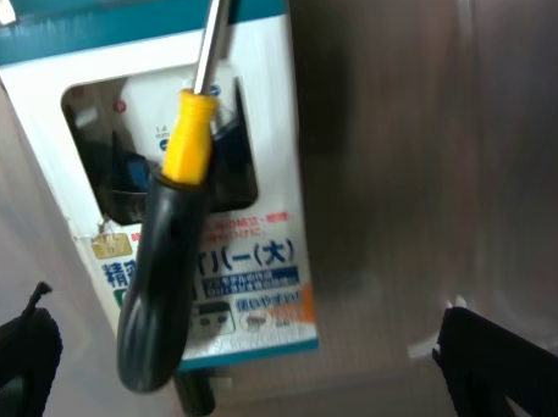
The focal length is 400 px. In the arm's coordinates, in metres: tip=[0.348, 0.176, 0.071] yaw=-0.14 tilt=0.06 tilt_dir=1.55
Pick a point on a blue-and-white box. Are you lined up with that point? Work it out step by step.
Blue-and-white box: at (255, 239)
Going straight down, the gripper lands at: (246, 262)
Gap right in the image ≈ 0.003 m
Gap up in the image ≈ 0.008 m
Image right, in the arm's axes = (cos(yaw), sin(yaw)) = (cos(-0.14), sin(-0.14)) = (0.990, -0.140)
Image up, in the arm's axes = (-sin(yaw), cos(yaw)) = (0.140, 0.990)
Move = gap right · image right + gap up · image up = 0.003 · (0.990, -0.140) + 0.008 · (0.140, 0.990) = (0.004, 0.007) m
Goal = tip + move = (0.348, 0.176) + (0.004, 0.007) = (0.352, 0.183) m
Distance to move = √(0.004² + 0.007²) = 0.008 m
Lined up (within 0.02 m)? 0.008 < 0.02, so yes
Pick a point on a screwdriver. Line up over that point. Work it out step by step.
Screwdriver: at (166, 259)
Going straight down, the gripper lands at: (246, 262)
Gap right in the image ≈ -0.022 m
Gap up in the image ≈ 0.009 m
Image right, in the arm's axes = (cos(yaw), sin(yaw)) = (cos(-0.14), sin(-0.14)) = (0.990, -0.140)
Image up, in the arm's axes = (-sin(yaw), cos(yaw)) = (0.140, 0.990)
Move = gap right · image right + gap up · image up = -0.022 · (0.990, -0.140) + 0.009 · (0.140, 0.990) = (-0.021, 0.012) m
Goal = tip + move = (0.348, 0.176) + (-0.021, 0.012) = (0.327, 0.188) m
Distance to move = √((-0.021)² + 0.012²) = 0.024 m
Lined up already (within 0.02 m)? 0.024 ≥ 0.02, so no
